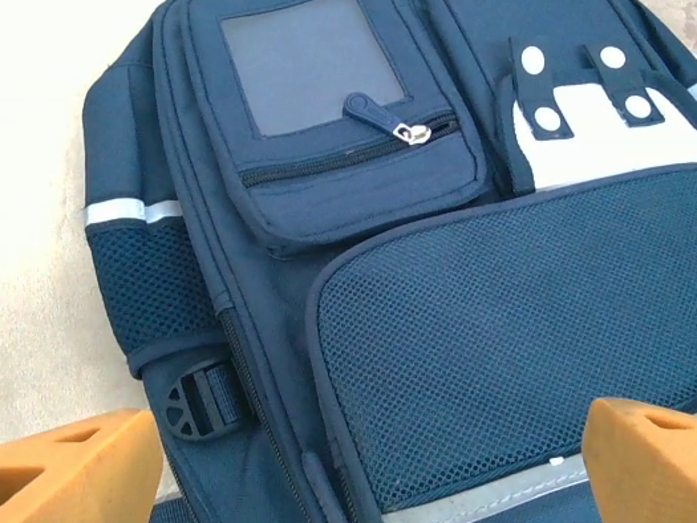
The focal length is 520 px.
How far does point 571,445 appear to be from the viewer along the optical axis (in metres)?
0.168

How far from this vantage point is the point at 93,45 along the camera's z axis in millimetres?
328

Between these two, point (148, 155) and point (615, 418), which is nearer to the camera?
point (615, 418)

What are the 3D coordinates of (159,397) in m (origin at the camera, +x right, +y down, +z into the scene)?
(-0.073, 0.053, 0.206)

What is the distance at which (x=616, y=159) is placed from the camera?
0.762ft

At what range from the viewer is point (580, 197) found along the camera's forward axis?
0.208 meters

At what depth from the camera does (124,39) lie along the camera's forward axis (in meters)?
0.333

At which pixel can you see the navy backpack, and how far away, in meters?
[474,282], 0.189 meters

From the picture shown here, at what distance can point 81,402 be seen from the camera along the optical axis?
257 millimetres

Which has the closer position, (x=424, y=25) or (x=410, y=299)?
(x=410, y=299)

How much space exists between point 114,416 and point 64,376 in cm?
20.1

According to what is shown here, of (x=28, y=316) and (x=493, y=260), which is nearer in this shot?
(x=493, y=260)

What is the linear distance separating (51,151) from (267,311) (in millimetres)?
189

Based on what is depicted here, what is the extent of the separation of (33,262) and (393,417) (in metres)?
0.216

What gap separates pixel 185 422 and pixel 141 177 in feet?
0.354

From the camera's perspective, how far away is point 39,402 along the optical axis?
0.834 ft

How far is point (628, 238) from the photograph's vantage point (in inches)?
7.95

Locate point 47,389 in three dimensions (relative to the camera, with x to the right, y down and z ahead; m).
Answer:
(-0.146, 0.062, 0.257)
